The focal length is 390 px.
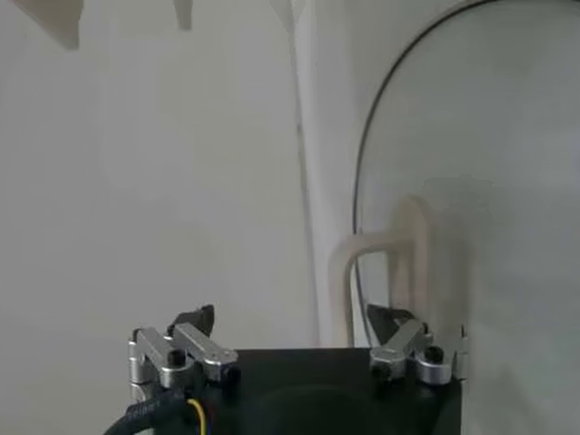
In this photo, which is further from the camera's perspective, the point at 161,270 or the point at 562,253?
the point at 161,270

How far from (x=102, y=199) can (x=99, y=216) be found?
2.2 cm

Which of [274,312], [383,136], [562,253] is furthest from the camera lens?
[274,312]

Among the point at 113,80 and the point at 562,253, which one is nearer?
the point at 562,253

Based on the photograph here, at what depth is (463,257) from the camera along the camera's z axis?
213mm

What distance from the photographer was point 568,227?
0.489 feet

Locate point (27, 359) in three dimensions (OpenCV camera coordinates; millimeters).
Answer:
(-335, 181, 474)

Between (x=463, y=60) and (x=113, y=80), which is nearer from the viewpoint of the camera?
(x=463, y=60)

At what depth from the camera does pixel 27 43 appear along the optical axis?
433 mm

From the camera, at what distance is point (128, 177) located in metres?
0.477

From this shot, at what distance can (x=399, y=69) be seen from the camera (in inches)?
10.02

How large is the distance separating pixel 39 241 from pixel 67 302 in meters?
0.083

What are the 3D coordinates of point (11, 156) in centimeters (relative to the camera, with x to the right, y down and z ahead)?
(-33.1, -7.2, 44.2)

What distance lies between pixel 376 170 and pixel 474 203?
0.114 metres

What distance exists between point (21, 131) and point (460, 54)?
47.2cm

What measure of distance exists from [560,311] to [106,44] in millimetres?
504

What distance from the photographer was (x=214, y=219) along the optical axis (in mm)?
509

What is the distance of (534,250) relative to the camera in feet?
0.542

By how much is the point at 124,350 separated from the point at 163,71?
36.2 cm

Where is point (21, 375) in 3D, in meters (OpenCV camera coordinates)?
(-0.343, 0.201, 0.474)

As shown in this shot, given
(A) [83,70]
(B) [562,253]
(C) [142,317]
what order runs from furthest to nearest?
(C) [142,317]
(A) [83,70]
(B) [562,253]

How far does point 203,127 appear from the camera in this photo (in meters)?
0.492

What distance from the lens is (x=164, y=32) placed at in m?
0.467
